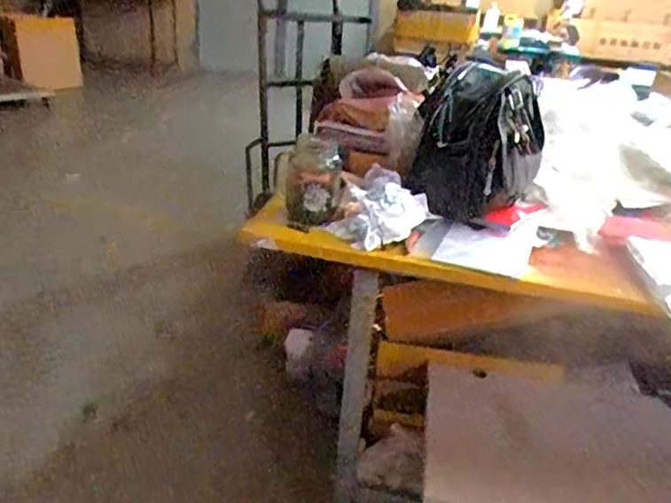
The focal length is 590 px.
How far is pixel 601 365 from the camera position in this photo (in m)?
1.284

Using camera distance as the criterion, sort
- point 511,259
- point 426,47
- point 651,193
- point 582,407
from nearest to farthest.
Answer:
1. point 511,259
2. point 651,193
3. point 582,407
4. point 426,47

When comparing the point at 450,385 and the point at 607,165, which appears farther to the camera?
the point at 450,385

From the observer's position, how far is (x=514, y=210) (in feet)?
3.100

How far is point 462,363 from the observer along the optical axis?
130.1cm

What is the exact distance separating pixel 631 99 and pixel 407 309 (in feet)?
2.357

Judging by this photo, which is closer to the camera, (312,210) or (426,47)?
(312,210)

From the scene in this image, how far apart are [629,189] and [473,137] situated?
0.393m

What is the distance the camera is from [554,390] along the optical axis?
123.7cm

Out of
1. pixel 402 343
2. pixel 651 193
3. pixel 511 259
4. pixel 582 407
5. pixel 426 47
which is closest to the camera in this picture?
pixel 511 259

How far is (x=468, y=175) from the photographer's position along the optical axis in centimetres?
89.6

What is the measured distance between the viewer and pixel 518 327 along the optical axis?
4.356 feet

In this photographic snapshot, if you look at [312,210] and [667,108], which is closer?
[312,210]

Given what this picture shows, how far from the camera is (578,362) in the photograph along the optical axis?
1298 millimetres

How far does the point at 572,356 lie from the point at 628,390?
0.128 meters

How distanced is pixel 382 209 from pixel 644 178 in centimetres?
55.2

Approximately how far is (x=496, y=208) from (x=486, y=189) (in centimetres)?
4.0

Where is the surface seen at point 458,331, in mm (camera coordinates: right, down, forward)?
(280, 183, 1340)

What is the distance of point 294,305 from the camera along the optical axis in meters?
1.198

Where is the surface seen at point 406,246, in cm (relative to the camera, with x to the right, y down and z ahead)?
(10.8, -0.7, 90.0)

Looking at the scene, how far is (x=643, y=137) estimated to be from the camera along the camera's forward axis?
3.902 ft

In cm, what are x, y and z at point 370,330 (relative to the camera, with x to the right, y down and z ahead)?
(6.0, 13.8, 102.8)

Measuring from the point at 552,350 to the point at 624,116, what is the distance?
1.739ft
